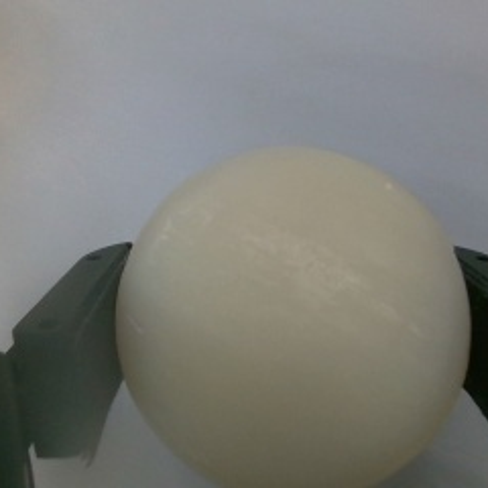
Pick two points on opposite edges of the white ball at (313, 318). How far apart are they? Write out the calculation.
Real span ~ 5.8 cm
Opposite edges: (118, 318), (468, 318)
Span in pixels = 468 - 118 = 350 px
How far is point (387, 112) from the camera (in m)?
0.15
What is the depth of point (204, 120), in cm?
15.7
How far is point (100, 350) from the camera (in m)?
0.08
